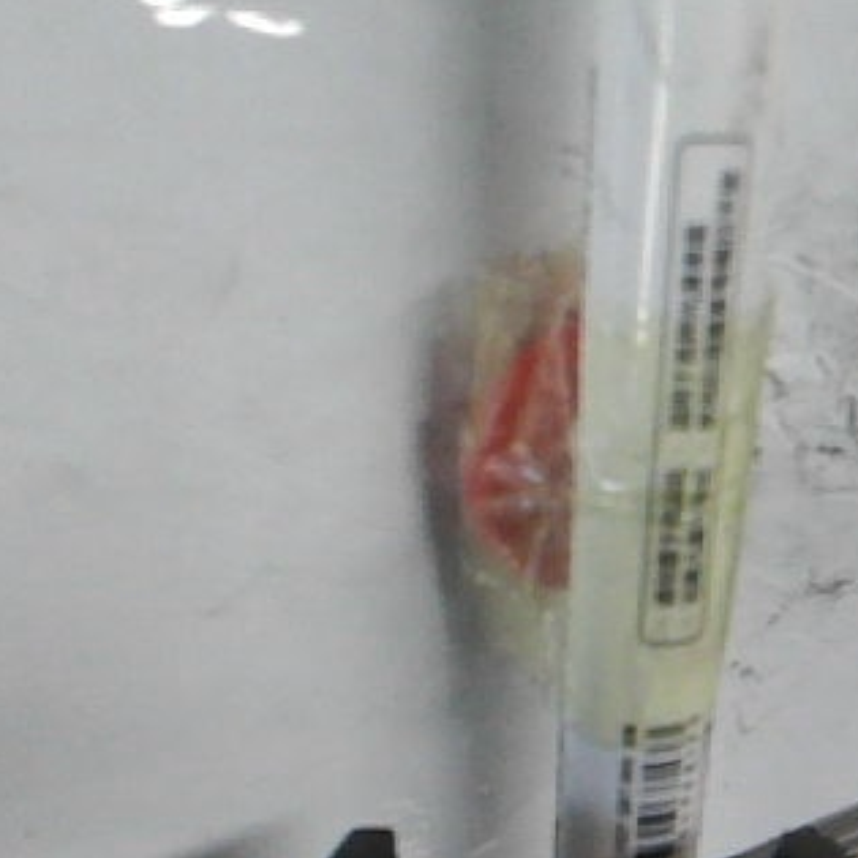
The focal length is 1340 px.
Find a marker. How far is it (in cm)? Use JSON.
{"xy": [676, 306], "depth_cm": 10.8}
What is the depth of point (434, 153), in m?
0.119
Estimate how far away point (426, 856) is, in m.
0.155
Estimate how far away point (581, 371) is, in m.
0.116
